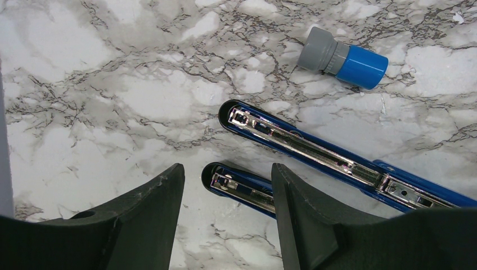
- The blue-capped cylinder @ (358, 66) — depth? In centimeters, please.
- 18.5 centimeters, roughly.
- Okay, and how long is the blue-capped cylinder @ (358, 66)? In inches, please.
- That's around 2.5 inches.
